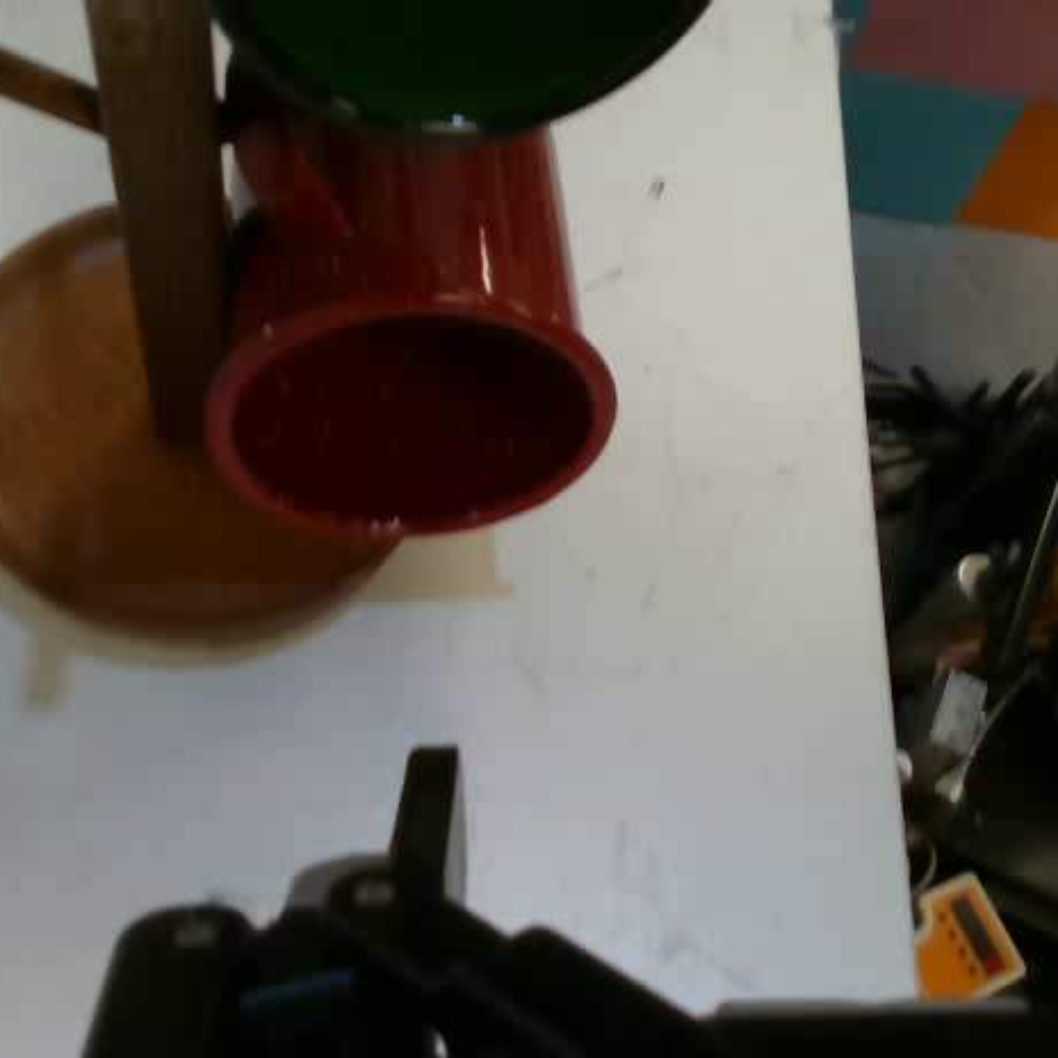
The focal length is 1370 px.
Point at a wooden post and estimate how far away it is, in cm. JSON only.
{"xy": [151, 44], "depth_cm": 26.2}
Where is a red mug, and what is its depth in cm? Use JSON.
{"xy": [413, 386], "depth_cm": 39.5}
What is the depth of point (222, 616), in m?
0.39
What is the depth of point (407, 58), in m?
0.24
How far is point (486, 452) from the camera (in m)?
0.38
